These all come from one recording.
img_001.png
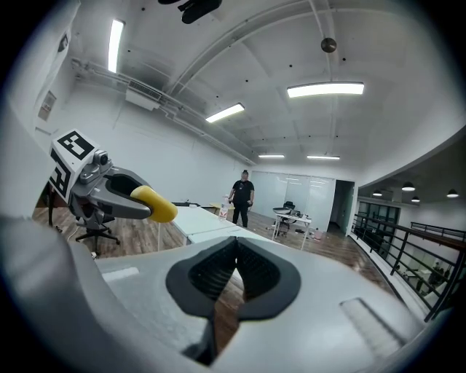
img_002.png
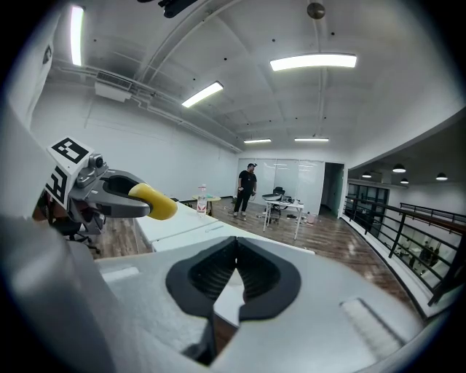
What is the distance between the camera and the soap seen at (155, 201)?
About 0.16 m
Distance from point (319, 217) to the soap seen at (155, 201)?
About 5.05 m
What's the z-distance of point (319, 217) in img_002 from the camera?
About 3.67 m
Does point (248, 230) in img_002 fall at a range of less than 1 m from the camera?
No
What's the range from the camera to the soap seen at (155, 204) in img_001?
About 0.16 m
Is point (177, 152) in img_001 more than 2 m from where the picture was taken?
Yes
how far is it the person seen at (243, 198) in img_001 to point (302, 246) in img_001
About 1.86 m
